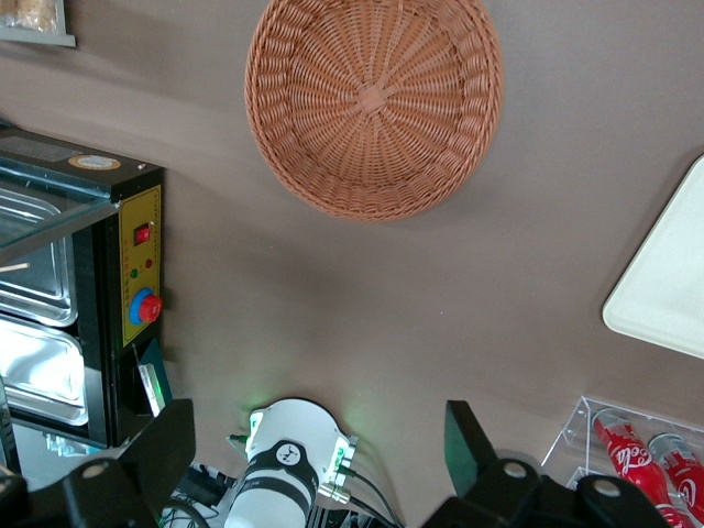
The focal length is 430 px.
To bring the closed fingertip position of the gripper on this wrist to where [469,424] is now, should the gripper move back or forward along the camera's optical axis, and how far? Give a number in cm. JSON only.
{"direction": "back", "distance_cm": 3.6}

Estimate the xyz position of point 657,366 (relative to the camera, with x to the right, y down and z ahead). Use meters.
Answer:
(0.446, 0.143, 0.625)

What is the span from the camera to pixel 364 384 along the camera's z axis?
2.387 ft

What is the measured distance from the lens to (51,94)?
60.2cm

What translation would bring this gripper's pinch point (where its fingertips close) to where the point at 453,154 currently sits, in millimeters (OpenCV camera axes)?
(133, -193, 357)

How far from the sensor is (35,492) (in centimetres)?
10.5

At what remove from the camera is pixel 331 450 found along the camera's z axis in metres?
0.72

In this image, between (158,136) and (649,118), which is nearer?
(649,118)

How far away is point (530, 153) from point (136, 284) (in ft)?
1.87

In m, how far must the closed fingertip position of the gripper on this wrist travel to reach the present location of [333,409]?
0.63

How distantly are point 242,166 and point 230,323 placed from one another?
27.1 cm

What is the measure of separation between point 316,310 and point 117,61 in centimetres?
44.4

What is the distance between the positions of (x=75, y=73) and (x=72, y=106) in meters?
0.05

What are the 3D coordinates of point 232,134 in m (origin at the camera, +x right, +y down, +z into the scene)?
(-0.167, -0.185, 0.583)

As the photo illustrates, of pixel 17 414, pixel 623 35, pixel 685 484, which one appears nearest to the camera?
pixel 623 35

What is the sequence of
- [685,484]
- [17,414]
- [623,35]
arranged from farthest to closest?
[17,414] > [685,484] > [623,35]

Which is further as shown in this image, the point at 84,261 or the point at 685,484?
the point at 685,484

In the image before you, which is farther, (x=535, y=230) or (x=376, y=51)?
(x=535, y=230)

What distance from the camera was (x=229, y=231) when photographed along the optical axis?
2.120ft

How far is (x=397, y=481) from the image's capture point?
0.81 meters

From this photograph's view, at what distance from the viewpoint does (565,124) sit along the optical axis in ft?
1.68

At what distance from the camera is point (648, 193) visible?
0.53m

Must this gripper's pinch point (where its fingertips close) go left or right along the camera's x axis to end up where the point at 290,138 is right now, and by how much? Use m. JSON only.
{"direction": "left", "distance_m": 0.071}

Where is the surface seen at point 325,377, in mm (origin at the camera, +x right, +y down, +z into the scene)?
(-51, 186, 736)

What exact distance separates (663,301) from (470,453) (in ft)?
2.00

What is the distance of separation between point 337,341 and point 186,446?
0.56 metres

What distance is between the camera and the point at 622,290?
0.58 meters
